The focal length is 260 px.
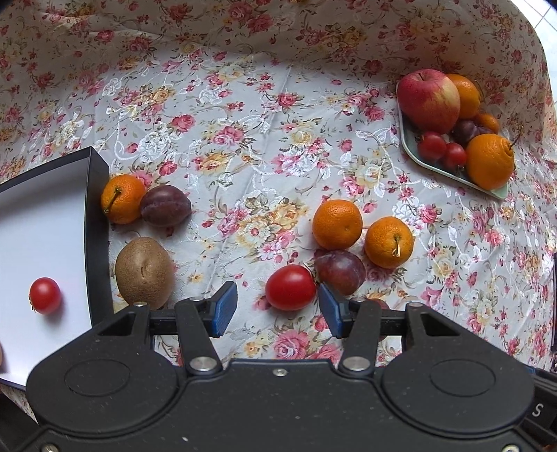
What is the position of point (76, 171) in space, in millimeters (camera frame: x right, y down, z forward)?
(-193, -52, 185)

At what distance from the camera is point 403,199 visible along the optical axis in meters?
0.233

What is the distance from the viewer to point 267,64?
0.890 feet

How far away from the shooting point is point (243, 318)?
0.187 meters

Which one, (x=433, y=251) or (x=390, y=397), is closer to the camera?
(x=390, y=397)

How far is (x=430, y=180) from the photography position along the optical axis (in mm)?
246

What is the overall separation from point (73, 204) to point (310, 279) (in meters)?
0.231

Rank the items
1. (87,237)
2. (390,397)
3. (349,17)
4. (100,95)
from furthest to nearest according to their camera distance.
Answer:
(100,95), (349,17), (87,237), (390,397)

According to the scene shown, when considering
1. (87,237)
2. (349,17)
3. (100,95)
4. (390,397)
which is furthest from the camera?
(100,95)

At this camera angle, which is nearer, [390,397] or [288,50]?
[390,397]

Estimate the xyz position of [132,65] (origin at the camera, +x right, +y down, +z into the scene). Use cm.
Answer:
(-19.5, -21.1, 25.0)

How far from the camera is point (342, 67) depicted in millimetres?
276

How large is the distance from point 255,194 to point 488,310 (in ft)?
0.905

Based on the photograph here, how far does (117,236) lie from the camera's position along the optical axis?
0.195m

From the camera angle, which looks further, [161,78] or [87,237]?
[161,78]

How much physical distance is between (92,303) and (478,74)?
0.499 metres

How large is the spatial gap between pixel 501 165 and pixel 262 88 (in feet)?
0.921

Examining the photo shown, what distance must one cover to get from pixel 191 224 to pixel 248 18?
24.2cm

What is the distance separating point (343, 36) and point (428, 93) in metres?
0.124

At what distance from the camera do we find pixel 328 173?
23.2cm

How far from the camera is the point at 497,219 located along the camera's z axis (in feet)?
0.792

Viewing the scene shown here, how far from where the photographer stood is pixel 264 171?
0.742 ft

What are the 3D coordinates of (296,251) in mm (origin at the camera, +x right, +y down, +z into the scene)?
(12, 20, 207)
